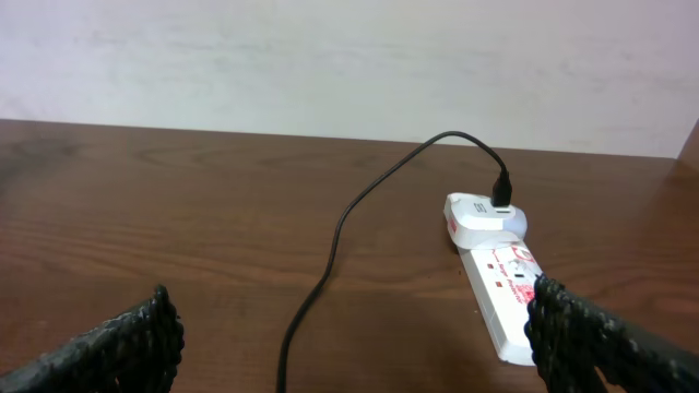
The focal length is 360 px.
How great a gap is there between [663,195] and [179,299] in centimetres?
62.7

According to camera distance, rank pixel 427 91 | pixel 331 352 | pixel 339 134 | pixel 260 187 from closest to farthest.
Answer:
pixel 331 352, pixel 260 187, pixel 427 91, pixel 339 134

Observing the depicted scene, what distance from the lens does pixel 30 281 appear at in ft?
1.03

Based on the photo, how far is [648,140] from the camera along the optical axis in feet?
1.95

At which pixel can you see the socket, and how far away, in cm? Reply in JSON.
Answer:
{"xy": [497, 286], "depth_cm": 29.7}

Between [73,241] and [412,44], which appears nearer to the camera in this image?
[73,241]

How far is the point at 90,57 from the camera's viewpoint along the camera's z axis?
1.823 feet

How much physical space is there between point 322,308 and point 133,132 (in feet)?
1.61

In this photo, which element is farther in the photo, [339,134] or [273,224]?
[339,134]

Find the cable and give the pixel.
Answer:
[333,250]

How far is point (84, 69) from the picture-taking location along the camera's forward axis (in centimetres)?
56.5

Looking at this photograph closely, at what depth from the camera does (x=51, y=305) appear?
0.29 meters

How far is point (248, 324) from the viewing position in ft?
0.94

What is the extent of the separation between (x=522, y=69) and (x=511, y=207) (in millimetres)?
306

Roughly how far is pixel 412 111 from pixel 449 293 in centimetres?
34.8

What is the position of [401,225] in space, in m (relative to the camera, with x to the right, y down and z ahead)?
(0.063, 0.035, 0.409)

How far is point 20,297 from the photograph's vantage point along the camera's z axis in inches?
11.76

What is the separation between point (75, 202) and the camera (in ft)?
1.38

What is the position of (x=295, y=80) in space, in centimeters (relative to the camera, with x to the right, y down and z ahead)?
(-8.1, -18.3, 56.4)
